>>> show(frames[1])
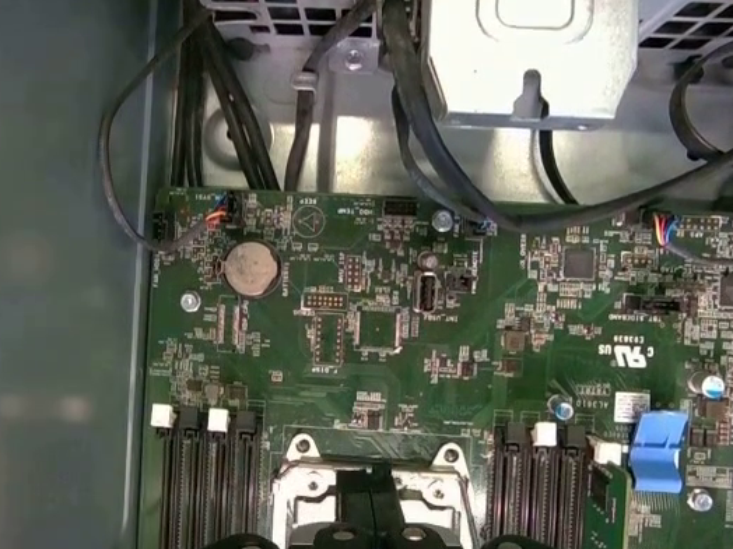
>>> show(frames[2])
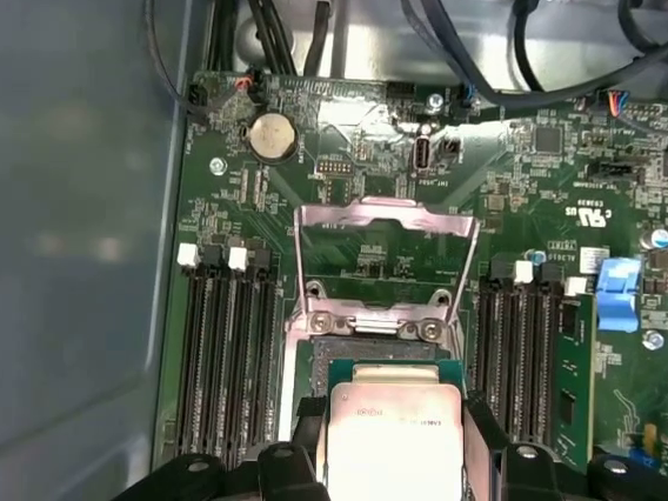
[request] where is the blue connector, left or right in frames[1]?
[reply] Right
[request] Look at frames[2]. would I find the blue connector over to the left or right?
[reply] Right
